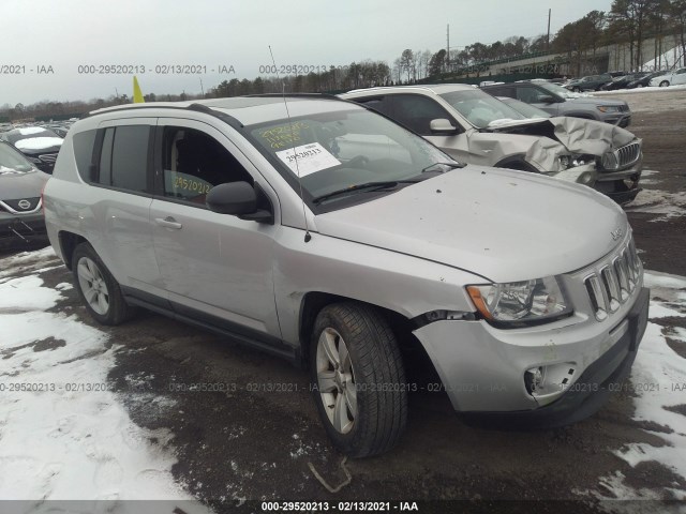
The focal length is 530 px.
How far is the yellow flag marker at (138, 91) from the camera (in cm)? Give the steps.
Edge pixels: (135, 75), (135, 103)
Actual size parallel to the image plane ≈ 35.5 cm
Size in pixels = 103 - 75 = 28 px
Distance from the camera = focal length · actual size / size in pixels = 530 · 35.5 / 28 = 672.0 cm
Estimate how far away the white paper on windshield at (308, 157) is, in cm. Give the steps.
Edge pixels: (276, 153), (341, 163)
Actual size parallel to the image plane ≈ 39.0 cm
Size in pixels = √((341 - 276)² + (163 - 153)²) = 66 px
Distance from the camera = focal length · actual size / size in pixels = 530 · 39.0 / 66 = 313.2 cm
